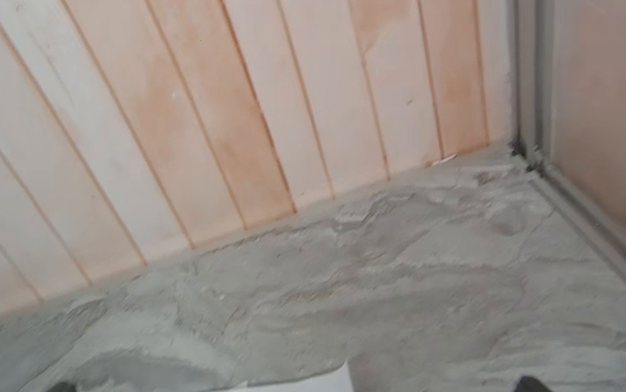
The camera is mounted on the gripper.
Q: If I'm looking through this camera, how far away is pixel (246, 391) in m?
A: 0.360
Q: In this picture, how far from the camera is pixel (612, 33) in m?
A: 0.361
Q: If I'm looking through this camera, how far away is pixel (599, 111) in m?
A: 0.410
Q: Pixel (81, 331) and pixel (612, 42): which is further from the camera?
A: pixel (81, 331)
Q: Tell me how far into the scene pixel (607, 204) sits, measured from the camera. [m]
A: 0.452
